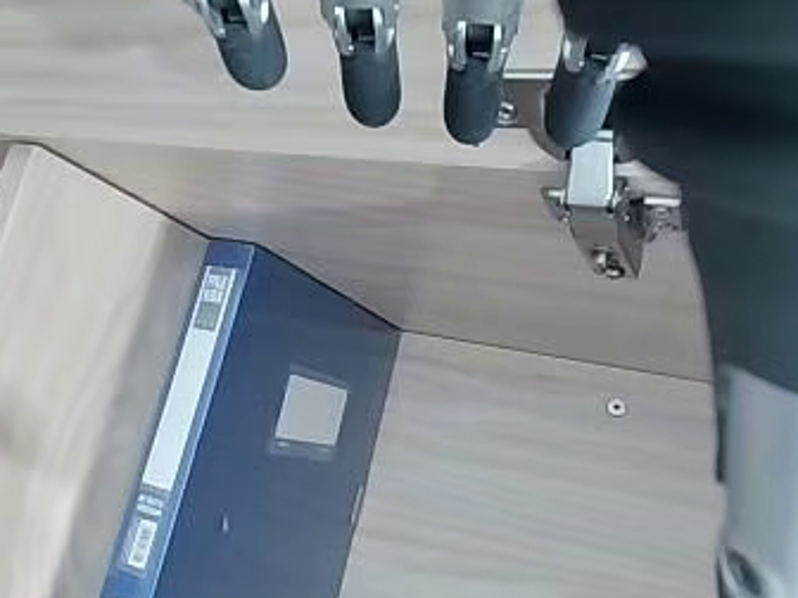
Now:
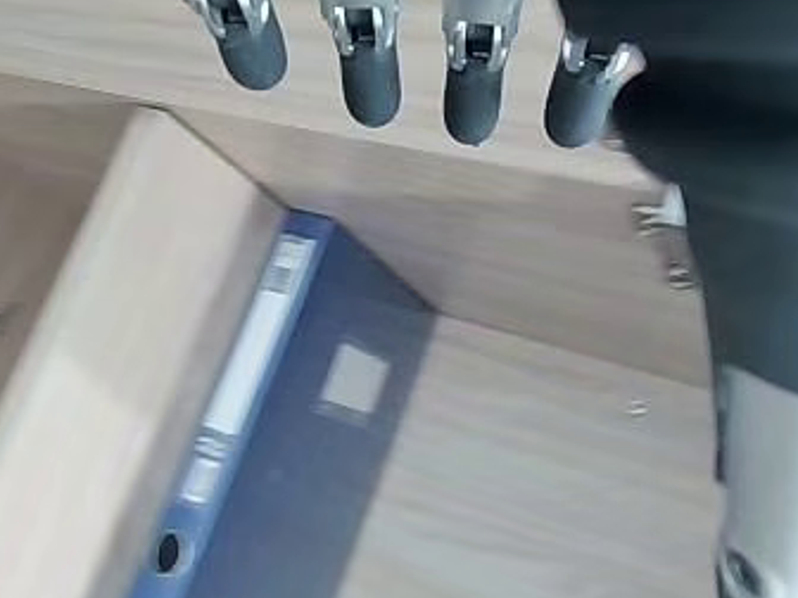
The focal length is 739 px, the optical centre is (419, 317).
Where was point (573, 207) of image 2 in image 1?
[488, 198]
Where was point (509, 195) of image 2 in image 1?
[418, 193]
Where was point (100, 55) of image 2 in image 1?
out of view
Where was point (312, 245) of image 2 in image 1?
[235, 274]
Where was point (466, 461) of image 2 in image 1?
[446, 483]
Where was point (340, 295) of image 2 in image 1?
[278, 323]
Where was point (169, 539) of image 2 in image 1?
out of view
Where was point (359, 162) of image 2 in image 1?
[254, 175]
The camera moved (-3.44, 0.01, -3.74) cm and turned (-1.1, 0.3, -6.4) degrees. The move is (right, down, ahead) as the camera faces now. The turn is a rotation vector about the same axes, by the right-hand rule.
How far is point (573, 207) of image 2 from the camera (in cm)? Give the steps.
In image 1: (488, 198)
Lens distortion: small
Corrected for the turn = (488, 198) rotated by (1.1, -0.3, 6.4) degrees = (498, 192)
Shift in x = 498 - 573 = -75 px
Pixels from centre = 498 - 419 = 79 px
Depth = (focal length · move right - pixels from centre · move ahead) / shift = (739 · (-3.44) - 79 · (-3.74)) / (-75) = (-2542.16 - (-295.46)) / (-75) = -2246.7 / (-75) = 30.0 cm
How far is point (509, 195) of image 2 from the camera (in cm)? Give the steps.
In image 1: (418, 193)
Lens distortion: small
Corrected for the turn = (418, 193) rotated by (1.1, -0.3, 6.4) degrees = (429, 179)
Shift in x = 429 - 509 = -80 px
Pixels from centre = 429 - 419 = 10 px
Depth = (focal length · move right - pixels from centre · move ahead) / shift = (739 · (-3.44) - 10 · (-3.74)) / (-80) = (-2542.16 - (-37.4)) / (-80) = -2504.76 / (-80) = 31.3 cm
